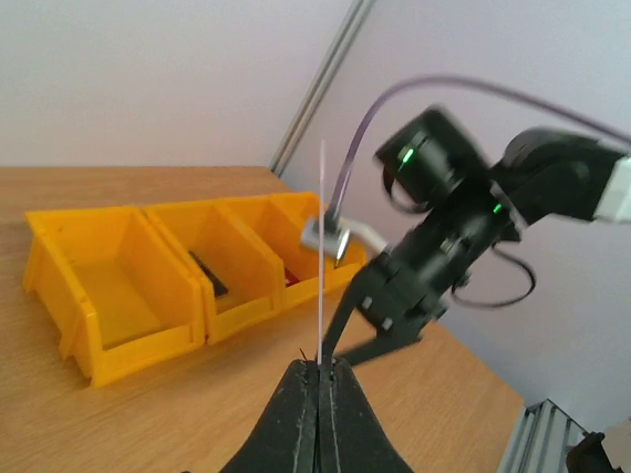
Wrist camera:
Input: The yellow bins at (x=121, y=278) is how far from the camera? Give it in millimeters. Roughly is fine. Number only.
Output: 514
Input: Determine whether pixel (x=434, y=464) or pixel (x=568, y=91) is closer to the camera.
Output: pixel (x=434, y=464)
Input: How far does pixel (x=197, y=62) lie from the point of view of this shot? Give it in millimeters. Roughly is fine. Number only.
Output: 688
Input: As seen in the photo, which lies farther from the camera: pixel (x=254, y=372) or pixel (x=628, y=122)?
Output: pixel (x=628, y=122)
Input: How far off is pixel (x=250, y=351) from whoever took this picture? Give it in millimeters. Roughly is fine. Number only.
Output: 526
Input: Work out how far pixel (x=363, y=408) is from the camera's viewpoint. Give it in millimeters. Roughly is fine. Number only.
Output: 69
